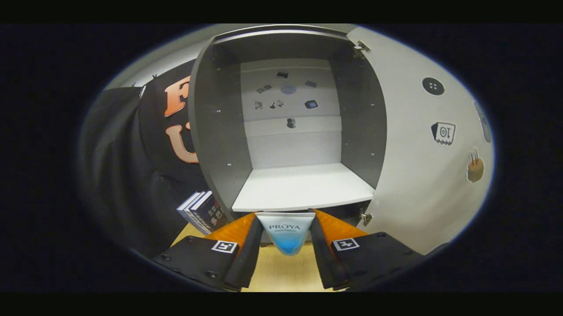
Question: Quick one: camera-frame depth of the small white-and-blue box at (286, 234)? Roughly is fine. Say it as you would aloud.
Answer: Thirteen centimetres.

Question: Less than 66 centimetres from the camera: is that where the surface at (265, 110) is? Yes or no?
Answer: Yes.

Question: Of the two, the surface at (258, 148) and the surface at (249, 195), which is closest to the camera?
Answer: The surface at (249, 195).

